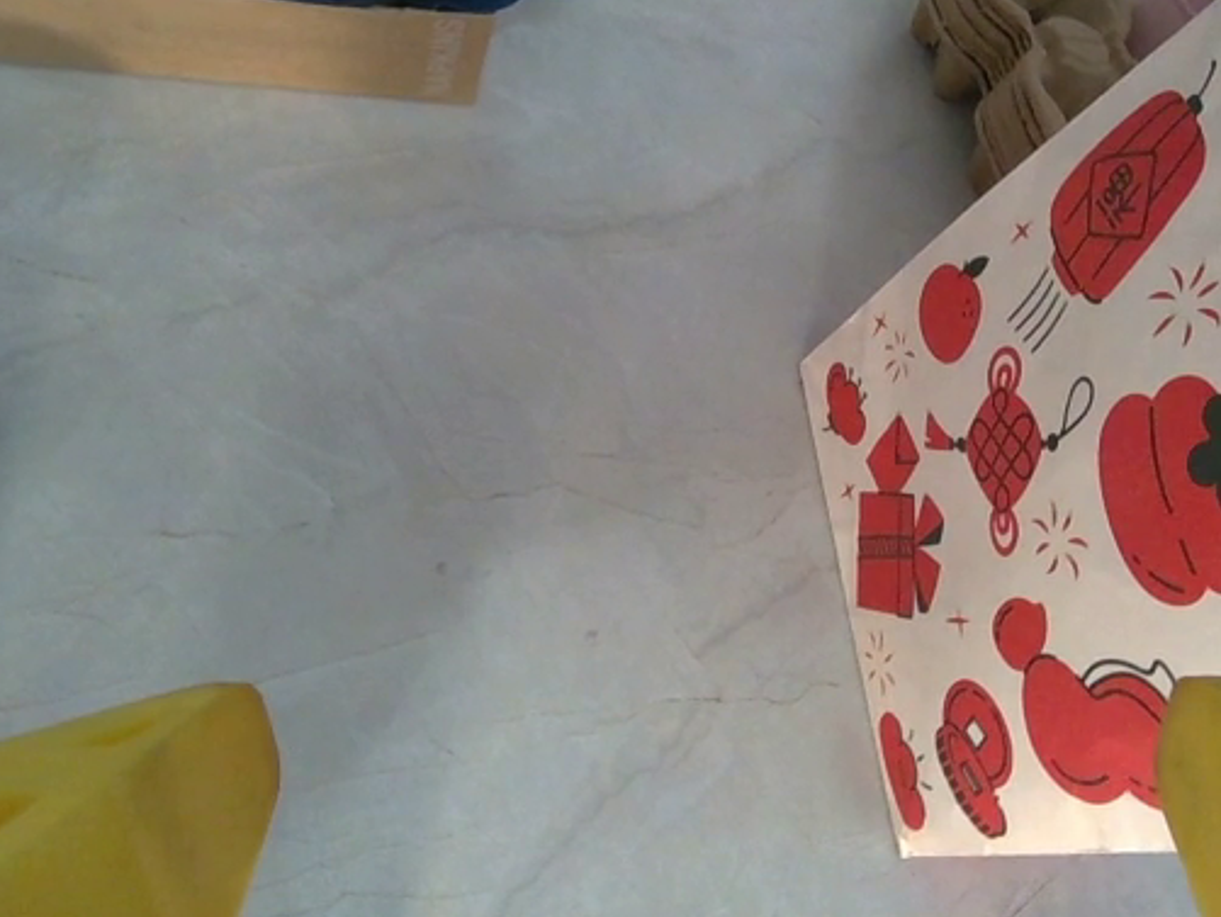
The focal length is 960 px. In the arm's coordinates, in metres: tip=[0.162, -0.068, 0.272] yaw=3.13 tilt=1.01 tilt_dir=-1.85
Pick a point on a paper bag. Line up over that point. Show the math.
Paper bag: pixel (1161, 429)
Going straight down, the gripper lands at: (400, 846)
Gap right in the picture ≈ 0.155 m
Gap up in the picture ≈ 0.090 m
Picture right, in the arm's axes = (cos(yaw), sin(yaw)) = (cos(3.13), sin(3.13)) = (-1.000, 0.012)
Picture up, in the arm's axes = (-sin(yaw), cos(yaw)) = (-0.012, -1.000)
Move = gap right * picture right + gap up * picture up = 0.155 * (-1.000, 0.012) + 0.090 * (-0.012, -1.000) = (-0.156, -0.088) m
New position = tip + move = (0.162, -0.068) + (-0.156, -0.088) = (0.006, -0.156) m
Distance to move = sqrt((-0.156)^2 + (-0.088)^2) = 0.179 m
Lined up before the move (within 0.02 m)? 0.179 >= 0.02, so no
